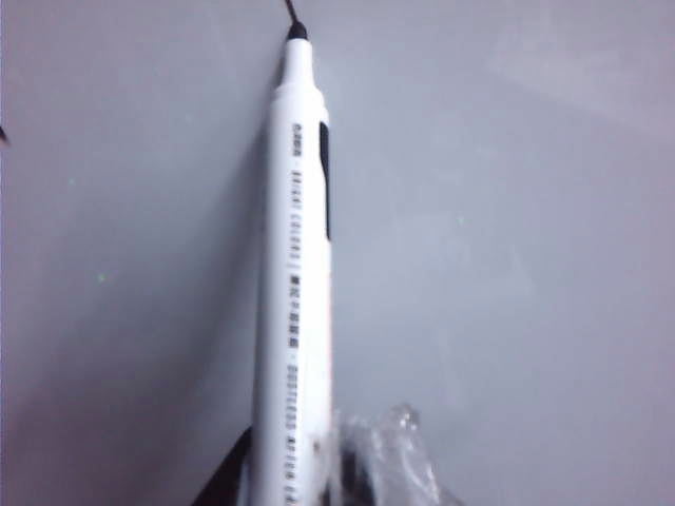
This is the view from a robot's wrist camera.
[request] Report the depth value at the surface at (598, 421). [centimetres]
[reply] The surface at (598, 421) sits about 19.1 cm away.
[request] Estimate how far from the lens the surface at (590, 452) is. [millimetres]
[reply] The depth is 192 mm.
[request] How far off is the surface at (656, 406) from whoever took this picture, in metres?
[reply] Roughly 0.193 m.
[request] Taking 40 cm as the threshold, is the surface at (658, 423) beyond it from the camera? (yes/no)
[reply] No.
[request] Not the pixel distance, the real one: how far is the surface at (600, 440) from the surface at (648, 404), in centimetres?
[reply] Estimated: 2.4 cm.
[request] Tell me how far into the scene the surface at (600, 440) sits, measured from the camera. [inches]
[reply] Depth: 7.6 in.
